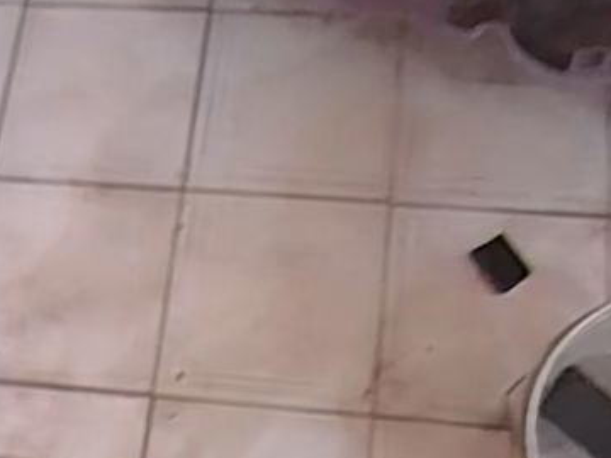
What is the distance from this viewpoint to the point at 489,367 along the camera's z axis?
1227 mm

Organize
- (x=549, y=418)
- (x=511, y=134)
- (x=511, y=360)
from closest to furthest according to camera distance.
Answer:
(x=549, y=418)
(x=511, y=360)
(x=511, y=134)

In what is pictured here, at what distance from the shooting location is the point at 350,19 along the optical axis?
139.1 cm

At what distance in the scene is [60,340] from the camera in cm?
127.2

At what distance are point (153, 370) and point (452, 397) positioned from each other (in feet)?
1.291

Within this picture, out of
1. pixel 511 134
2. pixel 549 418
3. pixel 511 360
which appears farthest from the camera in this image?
pixel 511 134

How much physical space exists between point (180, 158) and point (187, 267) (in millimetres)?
164

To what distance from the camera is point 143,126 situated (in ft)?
4.510

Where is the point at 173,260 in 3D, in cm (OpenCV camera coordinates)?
(-18.0, 4.3, 129.8)

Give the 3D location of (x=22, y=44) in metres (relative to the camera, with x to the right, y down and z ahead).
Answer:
(-0.424, -0.277, 1.423)

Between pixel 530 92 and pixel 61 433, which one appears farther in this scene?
pixel 530 92

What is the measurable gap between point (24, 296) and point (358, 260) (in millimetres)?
461

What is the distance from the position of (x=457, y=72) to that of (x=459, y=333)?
38.6 cm

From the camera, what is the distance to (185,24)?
4.628ft

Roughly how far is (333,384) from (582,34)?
20.86 inches

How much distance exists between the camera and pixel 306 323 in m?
1.267

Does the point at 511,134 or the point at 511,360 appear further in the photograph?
the point at 511,134

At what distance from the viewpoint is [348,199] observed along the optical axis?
1.314 meters

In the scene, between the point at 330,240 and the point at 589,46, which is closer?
the point at 589,46

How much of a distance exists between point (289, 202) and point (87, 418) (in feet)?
1.306

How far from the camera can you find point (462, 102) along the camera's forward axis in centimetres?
136.7

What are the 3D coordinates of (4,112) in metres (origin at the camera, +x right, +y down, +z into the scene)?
(-0.446, -0.172, 1.400)

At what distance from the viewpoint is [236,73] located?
1.373m
